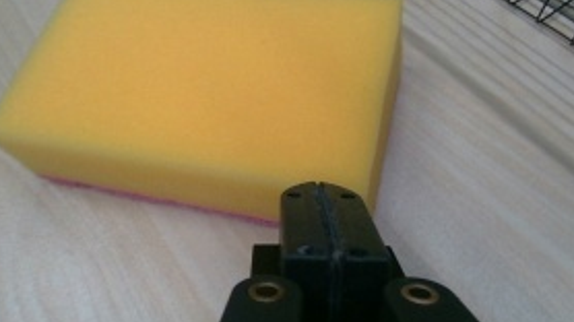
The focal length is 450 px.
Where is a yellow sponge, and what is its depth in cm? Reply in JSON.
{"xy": [201, 93], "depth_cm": 12.3}
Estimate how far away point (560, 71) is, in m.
0.144
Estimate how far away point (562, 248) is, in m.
0.119
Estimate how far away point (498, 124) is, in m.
0.138
